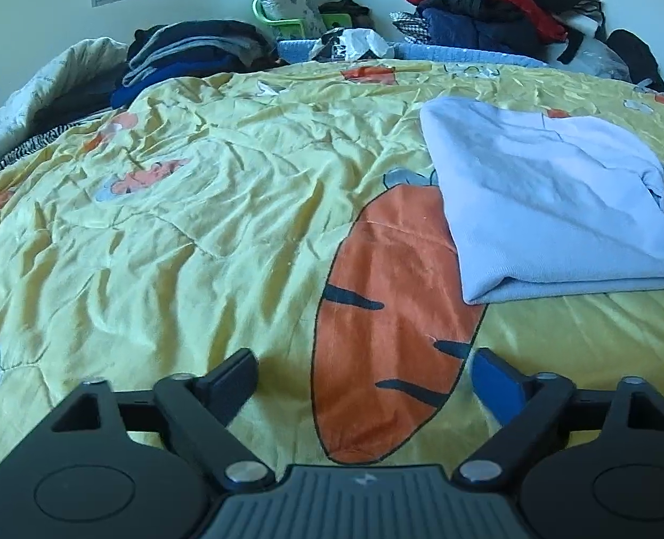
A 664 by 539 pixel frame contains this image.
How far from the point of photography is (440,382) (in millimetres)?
148

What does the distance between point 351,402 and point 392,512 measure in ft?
0.307

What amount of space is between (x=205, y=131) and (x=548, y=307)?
371mm

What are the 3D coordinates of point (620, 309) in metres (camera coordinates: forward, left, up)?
(0.159, -0.141, -0.021)

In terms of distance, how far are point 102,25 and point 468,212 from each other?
2.083 meters

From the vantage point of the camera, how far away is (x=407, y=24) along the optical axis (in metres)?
1.406

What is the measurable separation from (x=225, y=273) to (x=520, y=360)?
150 mm

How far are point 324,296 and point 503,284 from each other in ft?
0.281

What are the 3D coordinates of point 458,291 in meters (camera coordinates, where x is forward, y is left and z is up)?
(0.184, -0.060, -0.011)

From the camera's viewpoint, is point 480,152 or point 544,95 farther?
point 544,95

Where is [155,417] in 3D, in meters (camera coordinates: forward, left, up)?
(0.086, 0.044, -0.036)

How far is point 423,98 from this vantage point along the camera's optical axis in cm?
43.8

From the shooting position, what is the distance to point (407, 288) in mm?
188

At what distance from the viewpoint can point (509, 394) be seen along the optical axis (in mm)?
104

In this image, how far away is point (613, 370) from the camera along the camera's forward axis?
134 millimetres

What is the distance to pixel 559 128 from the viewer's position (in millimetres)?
289

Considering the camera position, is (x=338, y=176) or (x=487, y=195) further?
(x=338, y=176)

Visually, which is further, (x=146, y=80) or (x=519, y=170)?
(x=146, y=80)

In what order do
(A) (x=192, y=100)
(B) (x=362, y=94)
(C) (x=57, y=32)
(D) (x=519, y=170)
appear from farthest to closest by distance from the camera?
(C) (x=57, y=32), (A) (x=192, y=100), (B) (x=362, y=94), (D) (x=519, y=170)

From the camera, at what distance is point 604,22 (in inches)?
53.29

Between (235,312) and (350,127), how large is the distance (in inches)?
9.78

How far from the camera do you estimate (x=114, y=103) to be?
0.659 meters

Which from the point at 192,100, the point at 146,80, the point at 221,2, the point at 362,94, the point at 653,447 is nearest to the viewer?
the point at 653,447
